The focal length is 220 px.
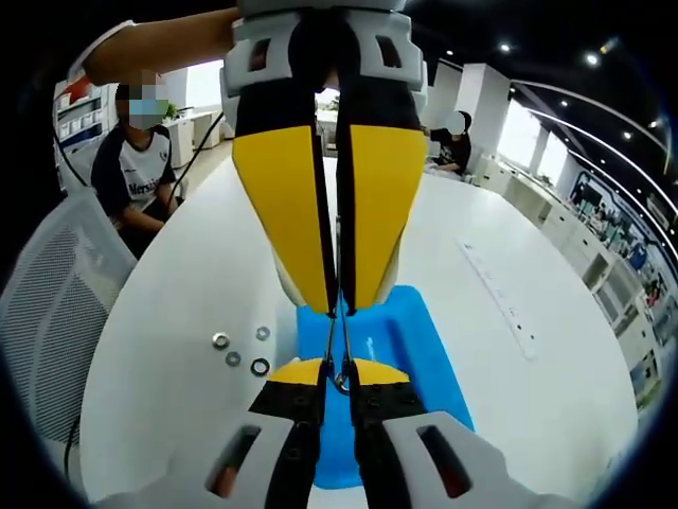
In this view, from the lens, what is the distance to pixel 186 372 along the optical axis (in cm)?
15.8

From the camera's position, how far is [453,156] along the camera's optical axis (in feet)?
6.23

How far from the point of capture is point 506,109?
8.737ft

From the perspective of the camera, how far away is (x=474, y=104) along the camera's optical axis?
8.951 ft

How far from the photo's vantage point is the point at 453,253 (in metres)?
0.38

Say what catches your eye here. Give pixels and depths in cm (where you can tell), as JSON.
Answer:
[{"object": "seated person", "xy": [139, 148]}, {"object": "container", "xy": [397, 339], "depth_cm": 22.7}]

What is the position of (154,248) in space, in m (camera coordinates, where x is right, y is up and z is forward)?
(-0.305, 0.017, 0.272)

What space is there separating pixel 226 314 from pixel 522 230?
84.6 cm

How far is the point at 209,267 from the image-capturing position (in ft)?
0.88

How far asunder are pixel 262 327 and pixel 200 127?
426.2 centimetres

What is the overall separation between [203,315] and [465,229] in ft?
1.75

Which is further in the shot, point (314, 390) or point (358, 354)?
point (358, 354)

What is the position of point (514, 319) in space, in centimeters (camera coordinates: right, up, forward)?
(27.7, -9.7, 27.1)

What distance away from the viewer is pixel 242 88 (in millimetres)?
50

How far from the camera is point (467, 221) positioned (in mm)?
515

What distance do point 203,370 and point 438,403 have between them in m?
0.22

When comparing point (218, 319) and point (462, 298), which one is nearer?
point (218, 319)

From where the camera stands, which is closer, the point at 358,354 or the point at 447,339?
the point at 358,354
